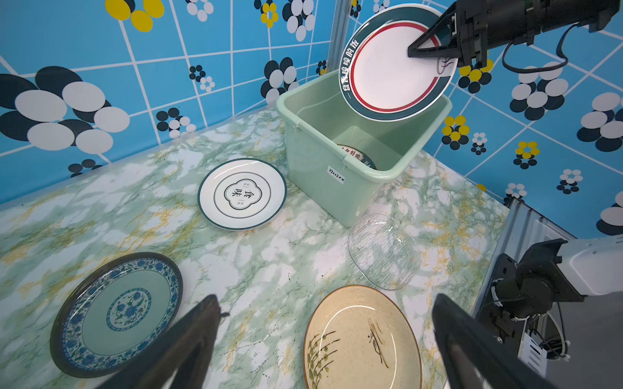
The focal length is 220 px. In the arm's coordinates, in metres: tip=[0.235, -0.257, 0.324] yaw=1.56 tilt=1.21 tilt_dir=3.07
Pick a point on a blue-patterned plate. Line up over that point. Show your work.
Blue-patterned plate: at (120, 308)
Spot straight below the gripper: (288, 369)
Gap right in the picture ~ -0.257 m
Gap up in the picture ~ 0.066 m
Picture right, in the arm's axes = (cos(yaw), sin(yaw)) = (cos(1.56), sin(1.56)) = (0.011, 1.000)
Picture up, in the arm's axes = (-sin(yaw), cos(yaw)) = (-1.000, 0.011)
Move = gap right * picture right + gap up * picture up = -0.257 * (0.011, 1.000) + 0.066 * (-1.000, 0.011) = (-0.069, -0.256) m
Goal = tip + move = (0.235, -0.257) + (-0.069, -0.256) = (0.166, -0.513) m
Length of the move = sqrt((-0.069)**2 + (-0.256)**2) = 0.265 m
Already lined up (within 0.02 m)? 0.265 >= 0.02, so no
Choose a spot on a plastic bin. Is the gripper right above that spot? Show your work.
Plastic bin: at (332, 176)
Spot straight below the gripper: (288, 369)
Gap right in the picture ~ 0.049 m
Gap up in the picture ~ 0.250 m
Picture right, in the arm's axes = (cos(yaw), sin(yaw)) = (cos(1.56), sin(1.56)) = (0.011, 1.000)
Picture up, in the arm's axes = (-sin(yaw), cos(yaw)) = (-1.000, 0.011)
Move = gap right * picture right + gap up * picture up = 0.049 * (0.011, 1.000) + 0.250 * (-1.000, 0.011) = (-0.249, 0.052) m
Goal = tip + move = (0.235, -0.257) + (-0.249, 0.052) = (-0.014, -0.205) m
Length of the move = sqrt((-0.249)**2 + 0.052**2) = 0.254 m
Lined up (within 0.02 m)? 0.254 >= 0.02, so no
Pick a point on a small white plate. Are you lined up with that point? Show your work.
Small white plate: at (241, 196)
Spot straight below the gripper: (288, 369)
Gap right in the picture ~ -0.131 m
Gap up in the picture ~ 0.277 m
Picture right, in the arm's axes = (cos(yaw), sin(yaw)) = (cos(1.56), sin(1.56)) = (0.011, 1.000)
Picture up, in the arm's axes = (-sin(yaw), cos(yaw)) = (-1.000, 0.011)
Move = gap right * picture right + gap up * picture up = -0.131 * (0.011, 1.000) + 0.277 * (-1.000, 0.011) = (-0.278, -0.128) m
Goal = tip + move = (0.235, -0.257) + (-0.278, -0.128) = (-0.043, -0.385) m
Length of the move = sqrt((-0.278)**2 + (-0.128)**2) = 0.306 m
Lined up (within 0.02 m)? 0.306 >= 0.02, so no
